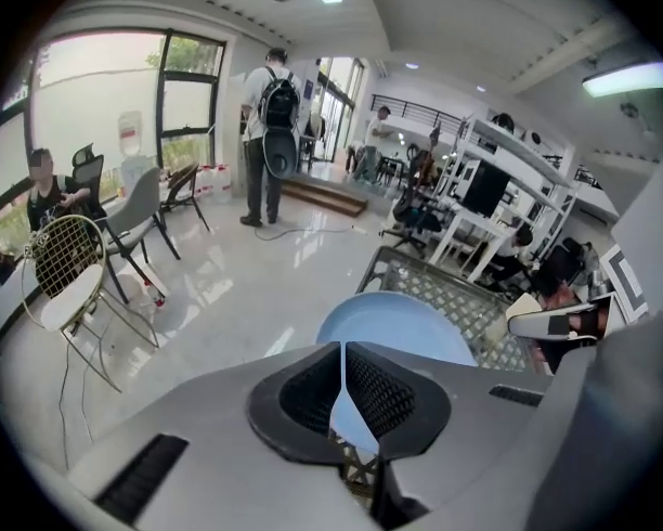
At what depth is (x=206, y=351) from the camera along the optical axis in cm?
72.6

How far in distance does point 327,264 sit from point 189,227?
5.446 ft

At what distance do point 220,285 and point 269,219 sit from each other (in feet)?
3.355

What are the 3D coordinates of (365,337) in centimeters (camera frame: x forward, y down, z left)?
(26.2, 12.3, -5.7)

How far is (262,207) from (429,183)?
12.497ft

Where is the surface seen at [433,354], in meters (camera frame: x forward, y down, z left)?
(0.234, 0.157, -0.175)

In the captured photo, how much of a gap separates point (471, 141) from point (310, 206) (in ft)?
26.063

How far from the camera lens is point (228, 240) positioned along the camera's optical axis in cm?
148.5

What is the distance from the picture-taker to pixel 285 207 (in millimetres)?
2263

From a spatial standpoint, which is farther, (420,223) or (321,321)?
(420,223)

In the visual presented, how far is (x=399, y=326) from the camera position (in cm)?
27.4

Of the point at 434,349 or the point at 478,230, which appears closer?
the point at 434,349

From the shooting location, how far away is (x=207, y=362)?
68.6 centimetres

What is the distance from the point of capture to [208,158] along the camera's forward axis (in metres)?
2.125

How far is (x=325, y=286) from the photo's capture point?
4.177 ft

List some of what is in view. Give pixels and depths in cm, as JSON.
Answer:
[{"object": "backpack", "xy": [272, 138], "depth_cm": 123.0}]

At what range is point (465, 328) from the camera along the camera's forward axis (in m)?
0.325
